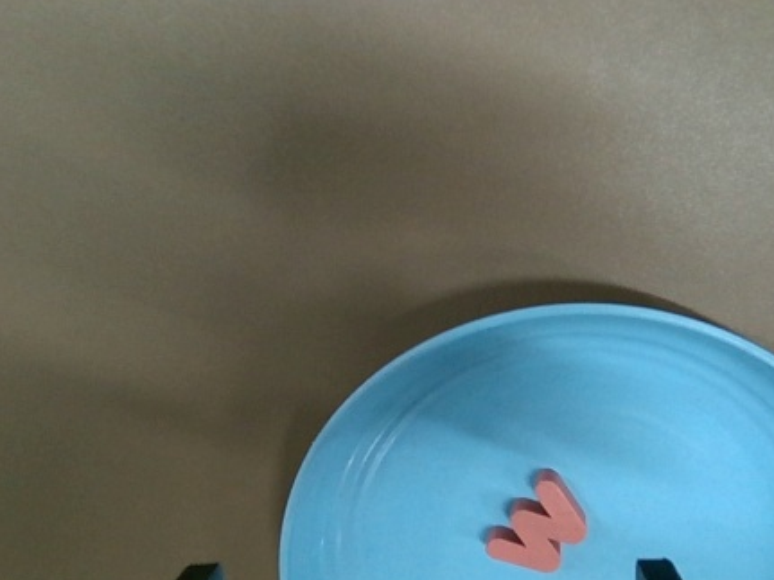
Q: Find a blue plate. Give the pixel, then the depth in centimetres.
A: (x=688, y=422), 22 cm
